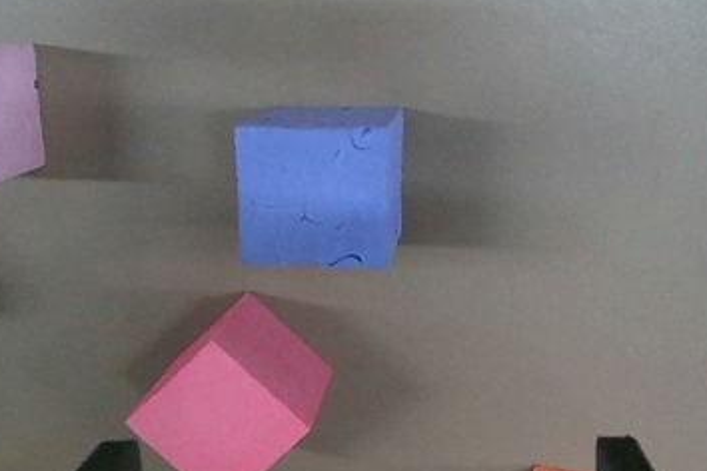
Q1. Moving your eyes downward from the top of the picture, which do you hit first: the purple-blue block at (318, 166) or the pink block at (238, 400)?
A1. The purple-blue block

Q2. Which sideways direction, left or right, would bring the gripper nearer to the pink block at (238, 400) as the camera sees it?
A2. Left

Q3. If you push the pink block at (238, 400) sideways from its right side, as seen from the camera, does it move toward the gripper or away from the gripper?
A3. Away from the gripper

